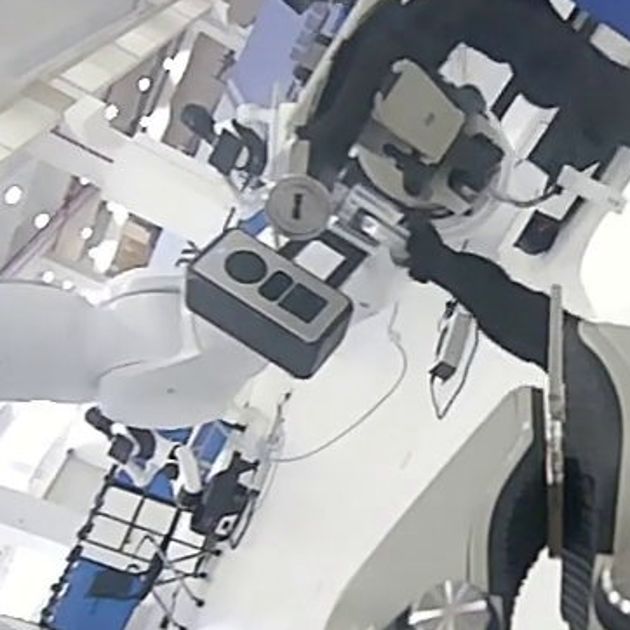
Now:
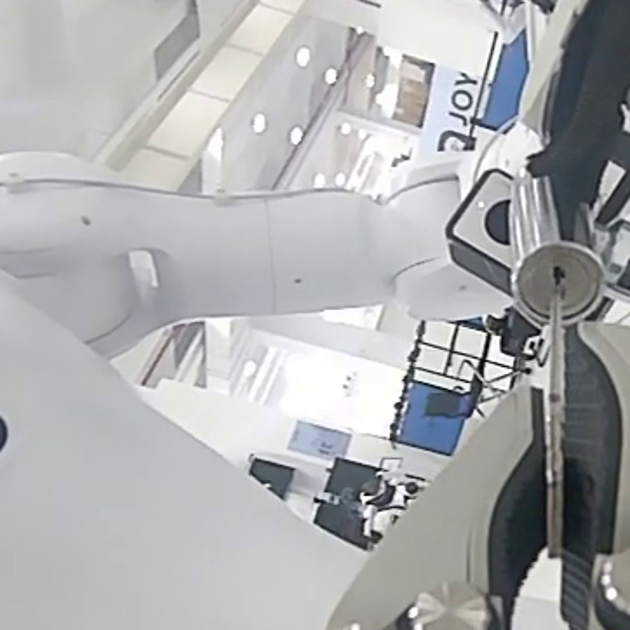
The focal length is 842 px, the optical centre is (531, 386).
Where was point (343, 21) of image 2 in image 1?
[67, 169]
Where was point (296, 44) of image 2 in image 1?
[8, 181]
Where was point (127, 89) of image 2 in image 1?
out of view
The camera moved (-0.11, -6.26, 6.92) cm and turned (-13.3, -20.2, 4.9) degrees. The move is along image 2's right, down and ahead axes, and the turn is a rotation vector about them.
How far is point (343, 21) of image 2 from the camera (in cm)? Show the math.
Match in image 1: (67, 169)
Lens distortion: too large to triangulate
Depth by eye: about 624.2 cm
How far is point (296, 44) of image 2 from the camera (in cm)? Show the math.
Match in image 1: (8, 181)
Lens distortion: too large to triangulate
Depth by eye: about 616.8 cm
